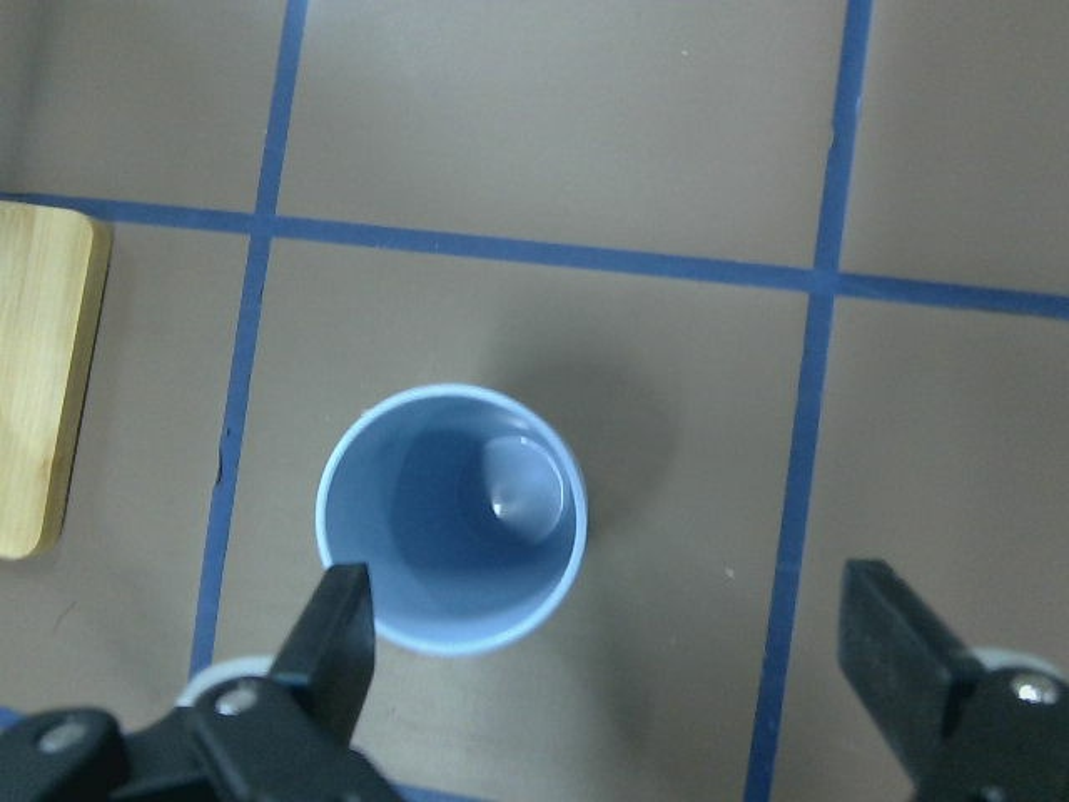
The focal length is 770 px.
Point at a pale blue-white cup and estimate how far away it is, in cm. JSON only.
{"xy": [451, 492], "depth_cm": 33.0}
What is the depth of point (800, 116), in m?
0.344
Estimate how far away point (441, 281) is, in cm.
35.9
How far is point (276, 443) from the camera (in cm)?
36.7
